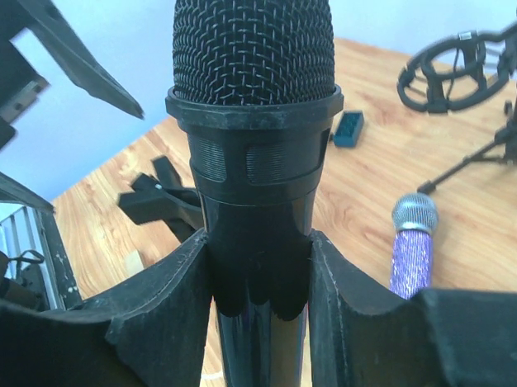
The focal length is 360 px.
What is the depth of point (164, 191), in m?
0.249
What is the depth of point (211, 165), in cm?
10.0
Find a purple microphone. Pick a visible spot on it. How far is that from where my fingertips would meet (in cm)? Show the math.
Where the fingertips would meet: pixel (256, 238), depth ≈ 14.9 cm
Purple microphone: pixel (416, 218), depth ≈ 38.9 cm
Ahead = object depth - fingertip depth = 38.9 - 14.9 = 24.0 cm
Right of the fingertips ≈ 16.7 cm
Down from the fingertips ≈ 0.7 cm
Total distance = sqrt(ahead^2 + right^2 + down^2) = sqrt(24.0^2 + 16.7^2 + 0.7^2) = 29.2 cm
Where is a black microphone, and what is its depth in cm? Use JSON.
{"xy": [253, 101], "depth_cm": 8.9}
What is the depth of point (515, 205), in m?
0.407
